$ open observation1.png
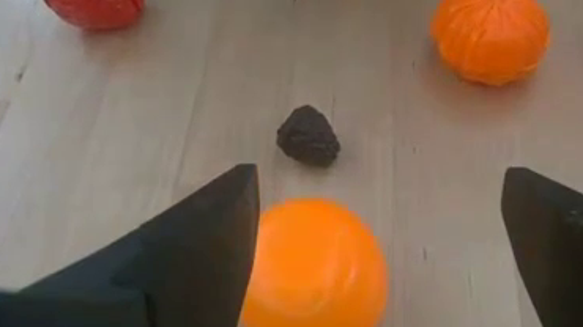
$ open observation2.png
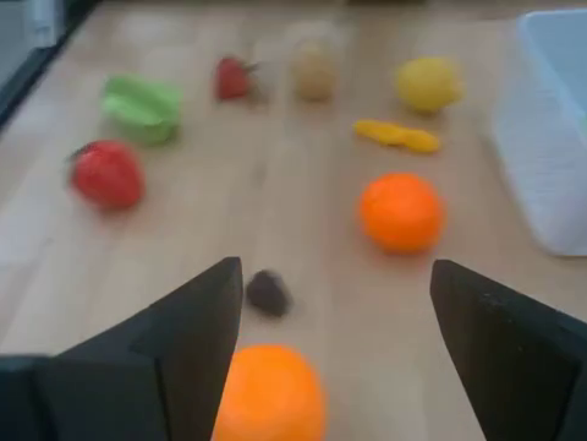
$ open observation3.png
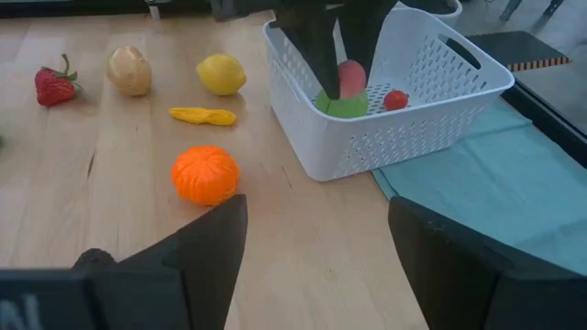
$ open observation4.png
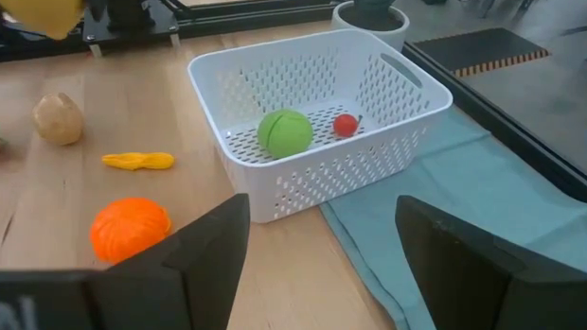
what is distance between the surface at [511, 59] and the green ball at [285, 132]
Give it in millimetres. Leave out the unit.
2662
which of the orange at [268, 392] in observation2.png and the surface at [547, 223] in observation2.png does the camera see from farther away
surface at [547, 223] in observation2.png
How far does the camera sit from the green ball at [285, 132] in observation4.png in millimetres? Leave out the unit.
286
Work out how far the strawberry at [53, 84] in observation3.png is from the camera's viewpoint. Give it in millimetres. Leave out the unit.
290
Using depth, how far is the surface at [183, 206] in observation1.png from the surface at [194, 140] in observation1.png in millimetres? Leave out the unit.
156
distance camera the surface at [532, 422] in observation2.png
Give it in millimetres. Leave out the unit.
69
